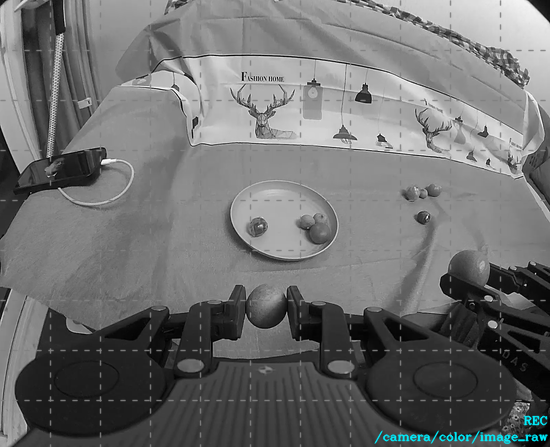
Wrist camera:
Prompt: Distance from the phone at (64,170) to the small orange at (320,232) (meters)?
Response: Roughly 0.437 m.

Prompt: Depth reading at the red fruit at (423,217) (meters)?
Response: That's 0.526 m.

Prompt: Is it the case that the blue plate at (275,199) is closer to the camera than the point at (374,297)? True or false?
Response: False.

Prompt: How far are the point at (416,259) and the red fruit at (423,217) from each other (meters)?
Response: Best guess: 0.138 m.

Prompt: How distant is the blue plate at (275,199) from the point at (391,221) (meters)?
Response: approx 0.264 m

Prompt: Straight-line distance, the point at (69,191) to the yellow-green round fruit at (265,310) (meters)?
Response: That's roughly 0.317 m.

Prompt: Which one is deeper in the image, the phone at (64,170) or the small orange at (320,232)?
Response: I'd go with the small orange.

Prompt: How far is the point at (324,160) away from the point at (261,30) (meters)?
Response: Just about 0.440 m.

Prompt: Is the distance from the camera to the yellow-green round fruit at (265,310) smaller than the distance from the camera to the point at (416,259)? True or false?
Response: True.

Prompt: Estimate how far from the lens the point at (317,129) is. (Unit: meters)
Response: Its depth is about 0.752 m.

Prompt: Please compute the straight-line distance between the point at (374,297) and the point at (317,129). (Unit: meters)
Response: About 0.557 m apart.

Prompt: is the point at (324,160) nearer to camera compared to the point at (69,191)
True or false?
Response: False.

